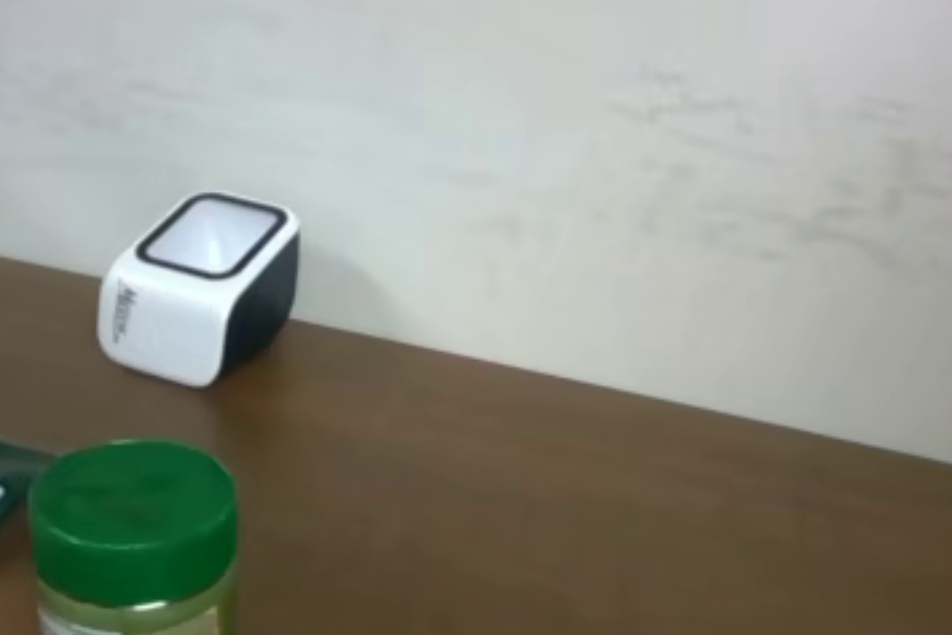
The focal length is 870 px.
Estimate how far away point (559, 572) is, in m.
0.421
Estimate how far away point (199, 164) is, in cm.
61.3
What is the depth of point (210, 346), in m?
0.520
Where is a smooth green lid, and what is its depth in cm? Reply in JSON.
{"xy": [135, 502], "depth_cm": 27.9}
